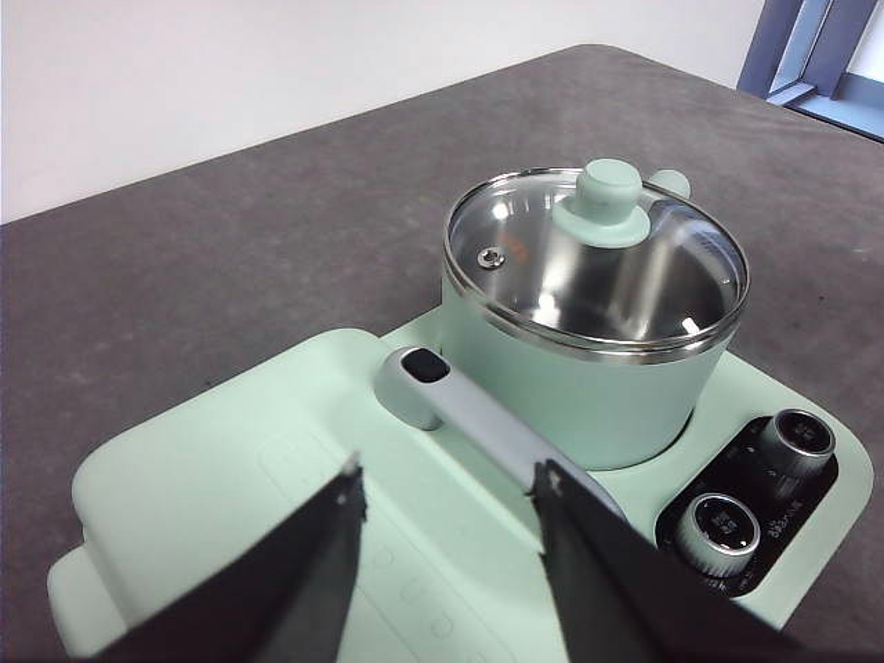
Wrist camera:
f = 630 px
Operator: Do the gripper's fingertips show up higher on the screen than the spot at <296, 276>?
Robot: No.
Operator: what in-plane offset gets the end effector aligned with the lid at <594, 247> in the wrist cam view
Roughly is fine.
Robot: 69 millimeters right and 2 millimeters up, roughly.
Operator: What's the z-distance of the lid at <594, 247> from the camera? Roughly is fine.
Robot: 309 millimeters, roughly.
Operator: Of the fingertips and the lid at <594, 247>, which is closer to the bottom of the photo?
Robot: The fingertips are nearer the bottom of the photo than the lid at <594, 247>.
